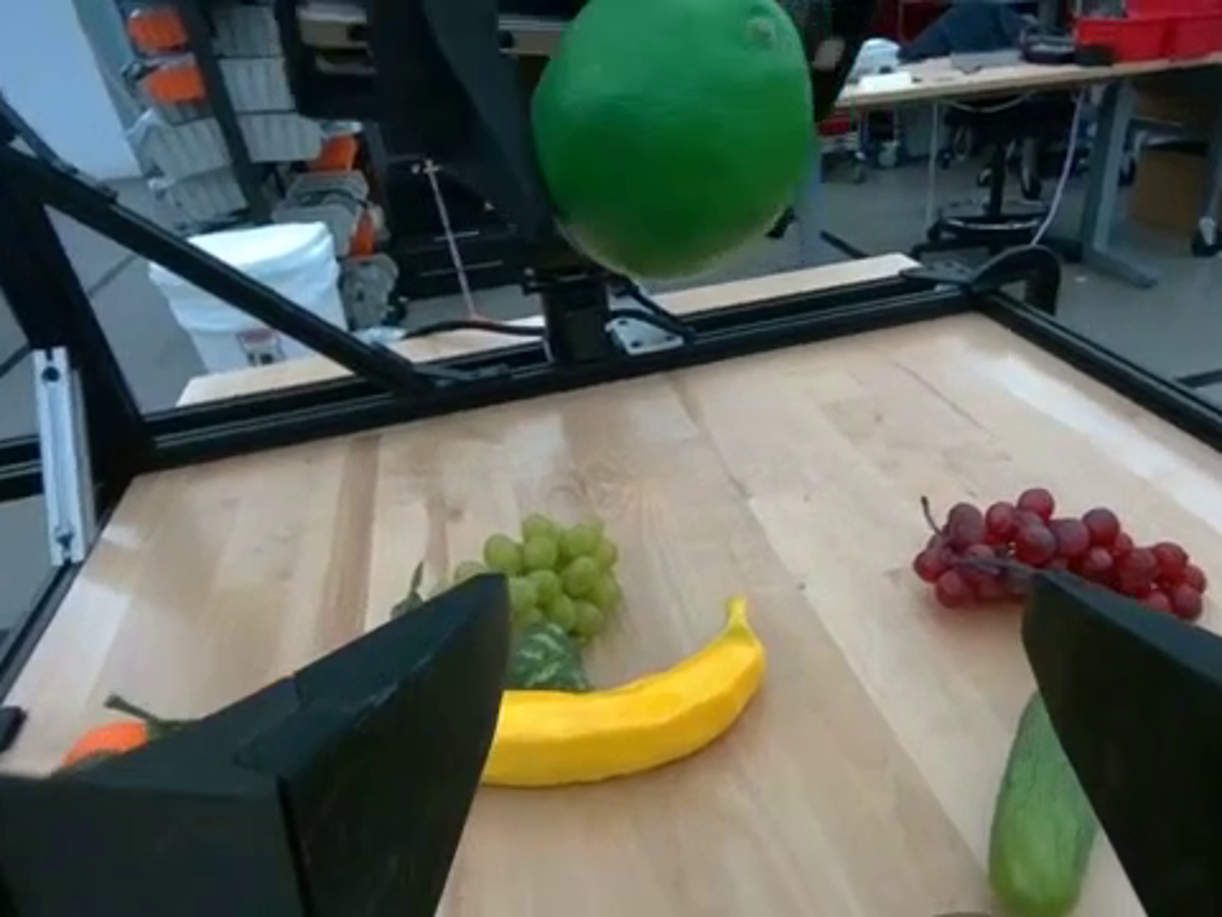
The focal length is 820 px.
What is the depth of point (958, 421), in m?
0.586
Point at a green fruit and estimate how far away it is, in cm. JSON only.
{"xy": [673, 92], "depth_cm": 17.3}
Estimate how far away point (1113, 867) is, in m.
0.301
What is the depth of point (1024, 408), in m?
0.596
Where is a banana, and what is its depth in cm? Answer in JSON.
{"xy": [594, 737], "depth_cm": 34.0}
